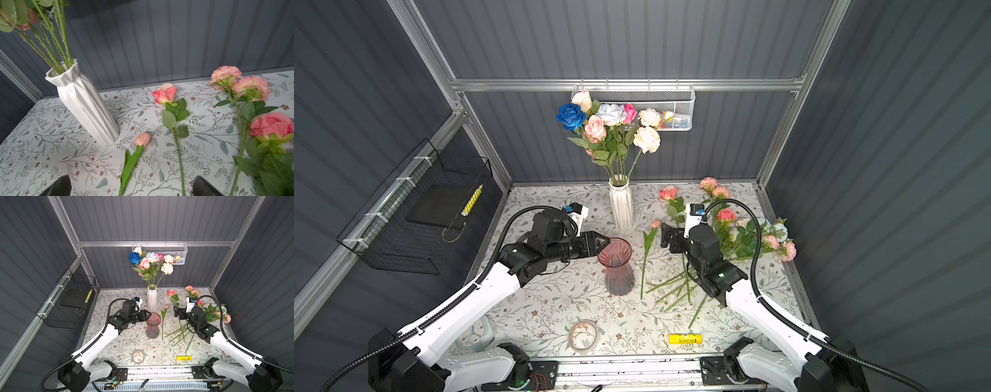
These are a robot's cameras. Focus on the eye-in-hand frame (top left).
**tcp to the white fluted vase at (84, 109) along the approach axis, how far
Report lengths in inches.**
Roughly 7.9 in.

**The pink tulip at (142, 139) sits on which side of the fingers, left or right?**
Right.

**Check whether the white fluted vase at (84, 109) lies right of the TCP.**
No.

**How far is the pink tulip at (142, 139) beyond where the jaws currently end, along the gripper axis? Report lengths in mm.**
Roughly 213 mm.

